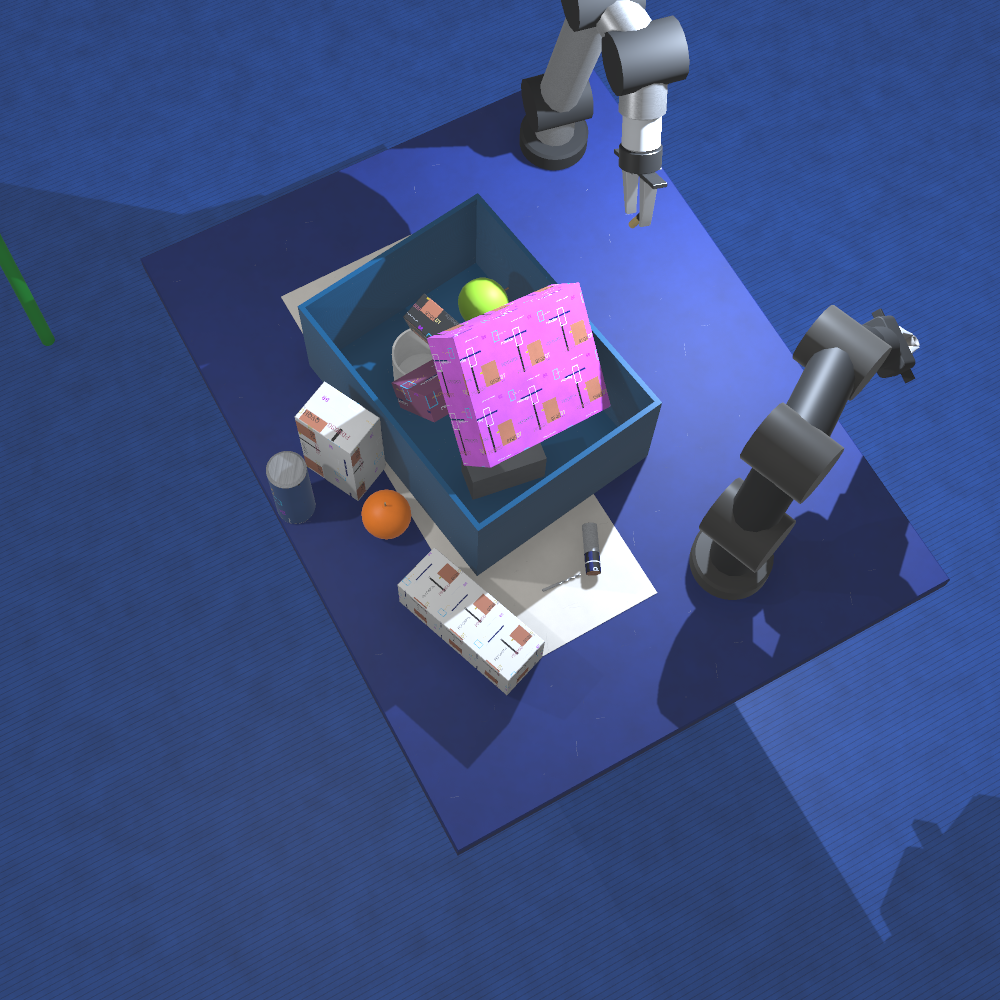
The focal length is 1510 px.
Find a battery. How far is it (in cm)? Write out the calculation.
Position in the image: (591, 549)
Edge pixels: (589, 523), (593, 575)
Span in pixels = sqrt((593 - 589)^2 + (575 - 523)^2) = 52 px
Real span: about 7.3 cm
Depth = focal length * real span / span in pixels = 1510 * 7.3 / 52 = 212.0 cm
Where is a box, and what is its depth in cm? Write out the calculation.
Position in the image: (470, 620)
Edge pixels: (413, 570), (528, 671)
Span in pixels = sqrt((528 - 413)^2 + (671 - 570)^2) = 153 px
Real span: about 20.0 cm
Depth = focal length * real span / span in pixels = 1510 * 20.0 / 153 = 197.4 cm
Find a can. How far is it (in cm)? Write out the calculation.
Position in the image: (291, 487)
Edge pixels: (272, 492), (309, 482)
Span in pixels = sqrt((309 - 272)^2 + (492 - 482)^2) = 38 px
Real span: about 4.9 cm
Depth = focal length * real span / span in pixels = 1510 * 4.9 / 38 = 194.7 cm
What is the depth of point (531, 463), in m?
2.052
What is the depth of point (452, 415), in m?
1.924
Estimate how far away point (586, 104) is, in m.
2.202
